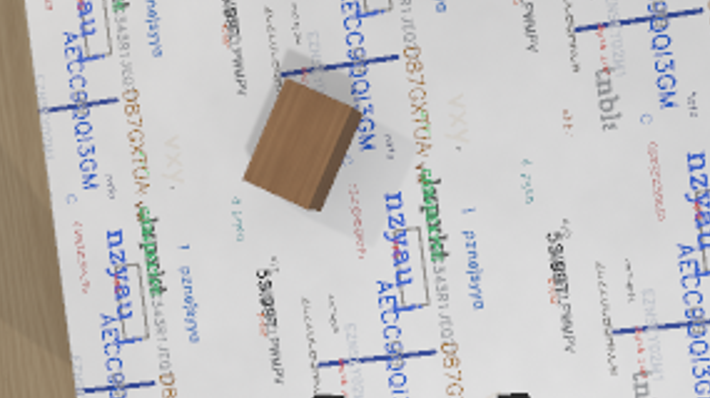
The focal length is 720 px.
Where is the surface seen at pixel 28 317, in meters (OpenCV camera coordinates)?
(-0.587, 0.221, 1.420)

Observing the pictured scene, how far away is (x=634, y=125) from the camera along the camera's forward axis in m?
0.400

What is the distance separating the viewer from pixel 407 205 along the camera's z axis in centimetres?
43.0

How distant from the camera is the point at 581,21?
0.410 m

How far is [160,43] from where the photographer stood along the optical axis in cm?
47.4

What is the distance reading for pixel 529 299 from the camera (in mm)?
409

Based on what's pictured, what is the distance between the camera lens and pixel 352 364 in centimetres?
43.4

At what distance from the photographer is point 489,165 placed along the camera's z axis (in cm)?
41.9

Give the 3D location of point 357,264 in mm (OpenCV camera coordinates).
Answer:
(3, 40, 436)

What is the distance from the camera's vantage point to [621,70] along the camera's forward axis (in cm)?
40.3
